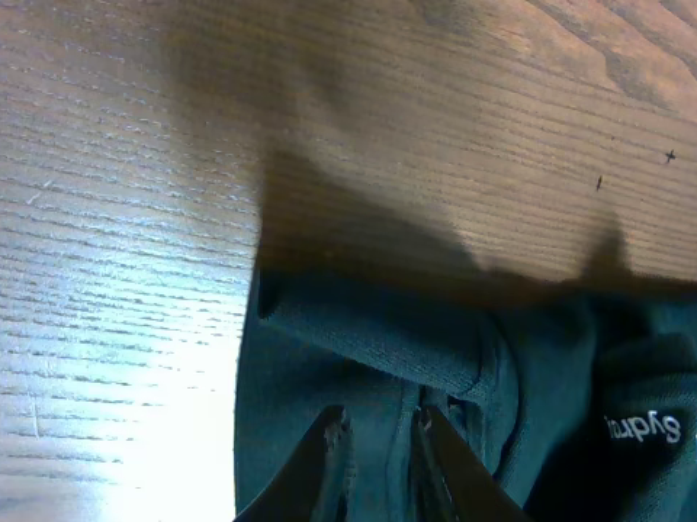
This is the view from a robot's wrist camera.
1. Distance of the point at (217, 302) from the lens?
about 0.163 m
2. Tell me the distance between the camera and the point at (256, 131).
about 0.151 m
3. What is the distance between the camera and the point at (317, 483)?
about 0.061 m
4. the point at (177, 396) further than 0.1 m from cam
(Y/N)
Y
